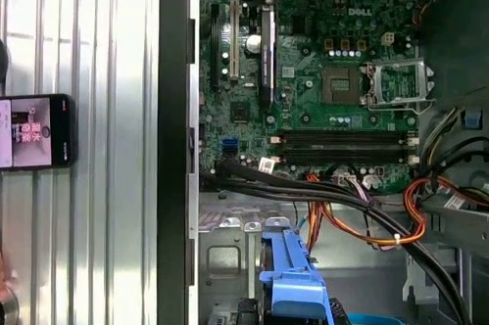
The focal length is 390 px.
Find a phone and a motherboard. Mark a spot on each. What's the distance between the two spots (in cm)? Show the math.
Phone: at (7, 132), depth: about 40.7 cm
Motherboard: at (314, 83), depth: about 42.5 cm
Gap in the image plane: about 33.2 cm
Depth gap = 42.5 - 40.7 = 1.8 cm
Distance = sqrt(gap in the image plane^2 + depth gap^2) = sqrt(33.2^2 + 1.8^2) = 33.2 cm
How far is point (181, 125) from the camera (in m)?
0.260
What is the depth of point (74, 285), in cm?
41.9
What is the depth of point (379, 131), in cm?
42.3
